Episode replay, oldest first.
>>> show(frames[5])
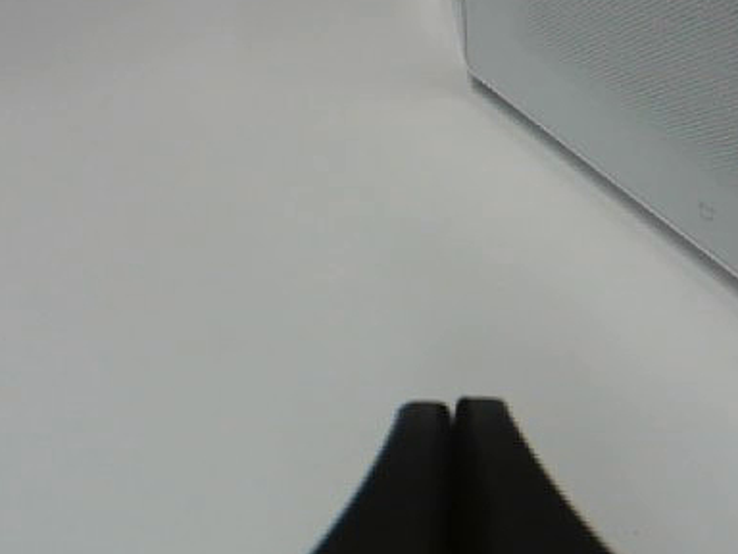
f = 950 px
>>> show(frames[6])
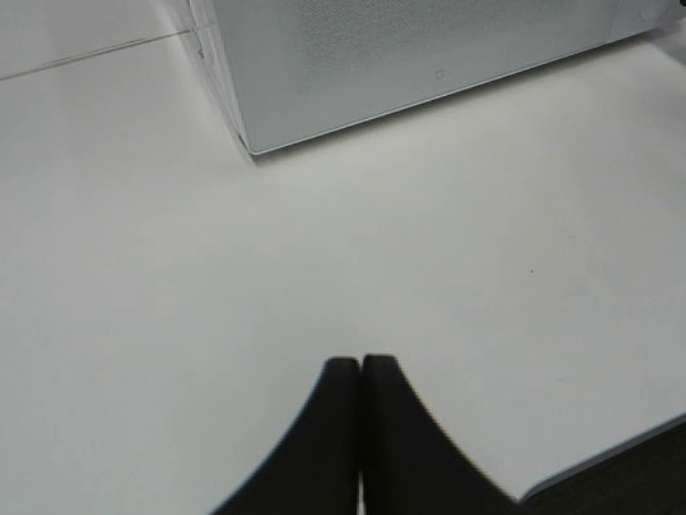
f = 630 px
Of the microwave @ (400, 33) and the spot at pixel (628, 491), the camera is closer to the microwave @ (400, 33).
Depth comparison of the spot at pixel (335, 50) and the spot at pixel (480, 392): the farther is the spot at pixel (335, 50).
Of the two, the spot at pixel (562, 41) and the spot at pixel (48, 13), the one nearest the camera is the spot at pixel (562, 41).
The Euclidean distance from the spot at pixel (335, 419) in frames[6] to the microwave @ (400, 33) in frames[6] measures 17 in.
